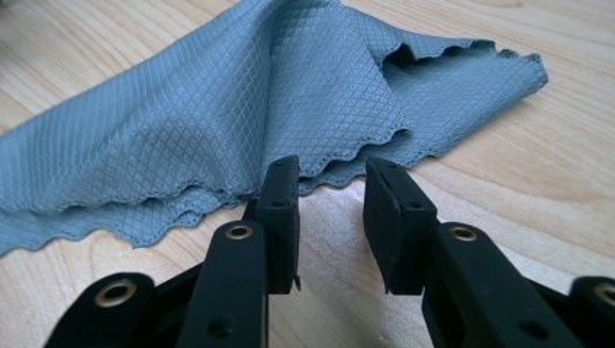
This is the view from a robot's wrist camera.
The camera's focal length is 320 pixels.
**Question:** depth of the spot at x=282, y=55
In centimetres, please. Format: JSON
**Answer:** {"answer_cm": 13.8}

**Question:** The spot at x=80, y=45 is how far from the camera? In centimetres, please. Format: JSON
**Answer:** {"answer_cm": 16.4}

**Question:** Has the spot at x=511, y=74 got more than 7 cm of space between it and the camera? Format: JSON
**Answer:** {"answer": true}

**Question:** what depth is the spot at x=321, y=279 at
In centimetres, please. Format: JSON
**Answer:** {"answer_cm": 10.0}

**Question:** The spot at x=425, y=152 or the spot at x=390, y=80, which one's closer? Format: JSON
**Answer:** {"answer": "spot at x=425, y=152"}

